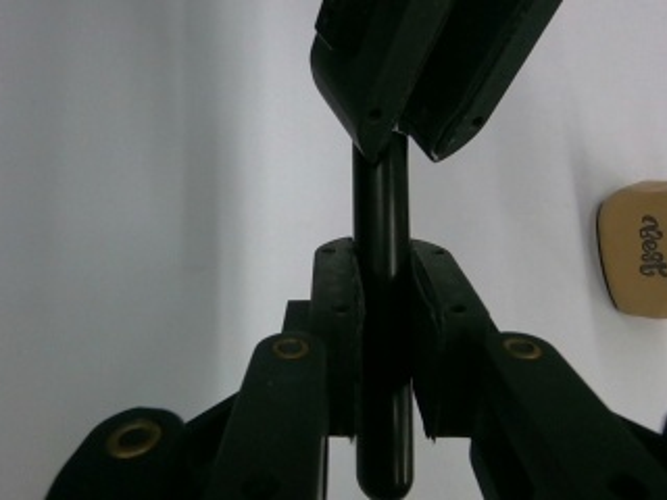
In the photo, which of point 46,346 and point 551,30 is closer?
point 46,346

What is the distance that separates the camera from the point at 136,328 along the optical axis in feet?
0.516

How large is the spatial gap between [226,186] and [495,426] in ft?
0.461

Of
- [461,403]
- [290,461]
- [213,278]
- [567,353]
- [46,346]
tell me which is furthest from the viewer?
[567,353]

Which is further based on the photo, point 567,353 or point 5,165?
point 567,353

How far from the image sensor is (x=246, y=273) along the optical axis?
17.7 cm

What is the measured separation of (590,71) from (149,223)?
293mm

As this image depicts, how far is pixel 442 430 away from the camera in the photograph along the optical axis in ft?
0.247

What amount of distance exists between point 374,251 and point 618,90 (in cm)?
30.8

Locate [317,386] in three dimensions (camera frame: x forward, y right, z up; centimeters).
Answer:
(6.0, -0.2, -1.8)

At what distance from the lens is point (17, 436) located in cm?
13.8

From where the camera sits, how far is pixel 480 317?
0.240ft

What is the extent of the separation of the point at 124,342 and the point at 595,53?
1.092ft

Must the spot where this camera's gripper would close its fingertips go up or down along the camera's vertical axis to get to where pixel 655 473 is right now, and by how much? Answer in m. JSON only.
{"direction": "down", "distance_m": 0.017}

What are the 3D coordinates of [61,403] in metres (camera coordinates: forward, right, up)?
(0.145, -0.087, -0.049)

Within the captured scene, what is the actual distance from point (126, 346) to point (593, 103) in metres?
0.305

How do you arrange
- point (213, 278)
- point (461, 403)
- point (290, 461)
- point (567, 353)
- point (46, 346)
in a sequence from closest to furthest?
point (290, 461)
point (461, 403)
point (46, 346)
point (213, 278)
point (567, 353)

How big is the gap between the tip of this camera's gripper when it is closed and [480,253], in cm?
13.3

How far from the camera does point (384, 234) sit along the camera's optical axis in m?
0.089

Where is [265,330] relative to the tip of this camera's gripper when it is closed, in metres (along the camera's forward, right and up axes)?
(0.064, -0.037, -0.025)

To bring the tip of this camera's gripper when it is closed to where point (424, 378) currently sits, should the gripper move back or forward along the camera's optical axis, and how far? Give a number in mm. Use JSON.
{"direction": "back", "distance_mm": 32}

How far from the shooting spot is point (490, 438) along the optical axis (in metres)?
0.067

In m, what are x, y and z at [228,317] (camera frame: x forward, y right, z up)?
(0.171, -0.040, -0.025)

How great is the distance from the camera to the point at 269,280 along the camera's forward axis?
0.591 feet

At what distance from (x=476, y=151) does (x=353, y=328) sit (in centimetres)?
19.3

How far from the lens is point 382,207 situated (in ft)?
0.292

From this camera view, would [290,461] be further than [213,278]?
No
